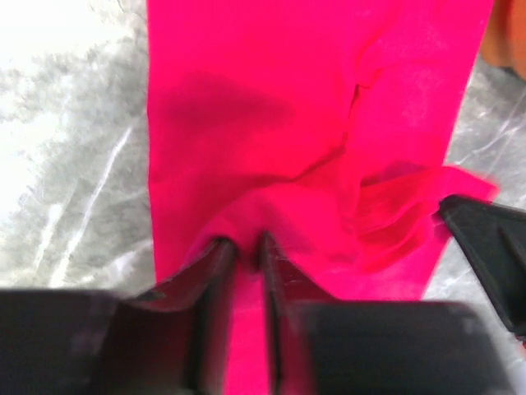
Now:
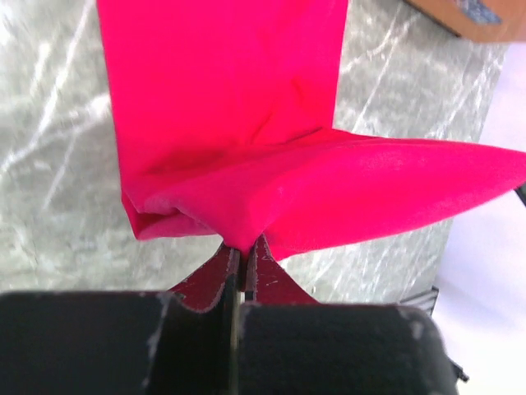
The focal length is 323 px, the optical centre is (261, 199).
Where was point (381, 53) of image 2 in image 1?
[492, 149]
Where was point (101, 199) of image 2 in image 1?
hidden
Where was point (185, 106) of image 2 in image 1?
hidden
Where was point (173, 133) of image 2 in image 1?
hidden
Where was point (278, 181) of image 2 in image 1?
moved
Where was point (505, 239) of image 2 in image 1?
out of view
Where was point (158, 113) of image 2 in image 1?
hidden
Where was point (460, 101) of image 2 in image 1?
out of view
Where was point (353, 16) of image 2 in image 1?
[463, 111]
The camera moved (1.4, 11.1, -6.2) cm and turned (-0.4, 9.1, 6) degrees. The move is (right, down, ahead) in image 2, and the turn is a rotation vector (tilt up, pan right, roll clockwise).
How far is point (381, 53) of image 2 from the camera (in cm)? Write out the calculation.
Match in image 1: (492, 149)
Lens distortion: small
With the camera's turn undone = (492, 149) rotated by (0.4, -9.1, -6) degrees = (416, 132)
Disparity in y = 132 - 53 = 79 px
Pixels from centre = 132 - 199 = -67 px
Depth = (focal length * move down - pixels from centre * move ahead) / disparity = (323 * 11.1 - (-67) * (-6.2)) / 79 = (3585.3 - 415.4) / 79 = 3169.9 / 79 = 40.1 cm
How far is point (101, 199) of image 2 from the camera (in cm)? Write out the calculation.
Match in image 1: hidden, so can't triangulate
Estimated depth ~ 24.2 cm
